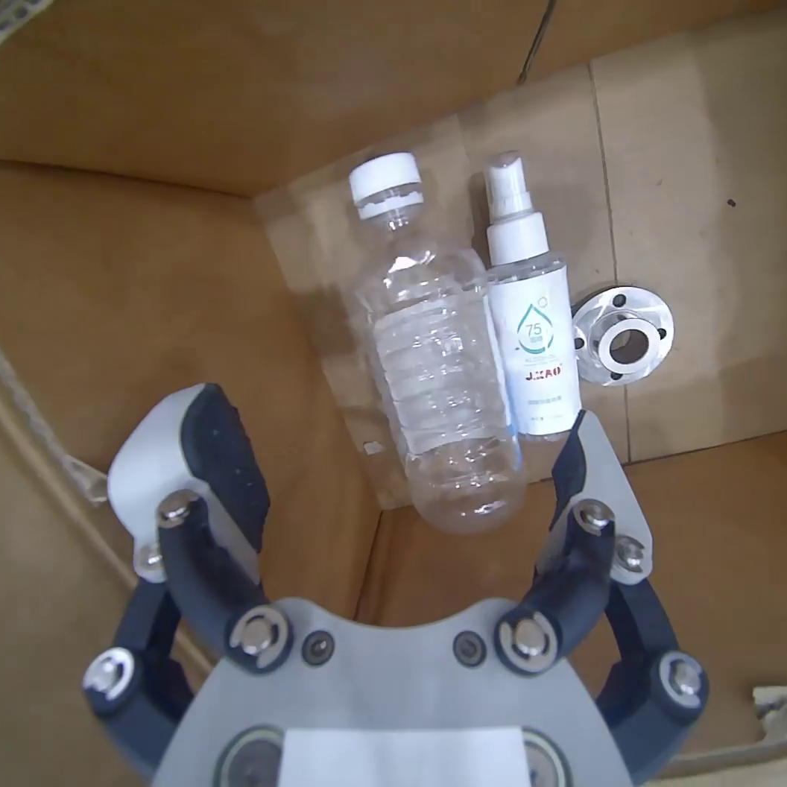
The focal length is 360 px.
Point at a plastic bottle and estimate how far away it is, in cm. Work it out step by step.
Pixel: (419, 302)
Endpoints: (391, 153), (464, 531)
Span in the image = √((464 - 391)² + (531 - 153)²) = 385 px
True span ≈ 17.7 cm
Distance from the camera = focal length × true span / span in the image = 360 × 17.7 / 385 = 16.6 cm
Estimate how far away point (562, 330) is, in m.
0.171
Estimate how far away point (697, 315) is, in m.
0.193
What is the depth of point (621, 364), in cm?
19.3
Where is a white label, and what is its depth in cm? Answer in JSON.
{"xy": [531, 310], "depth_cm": 16.6}
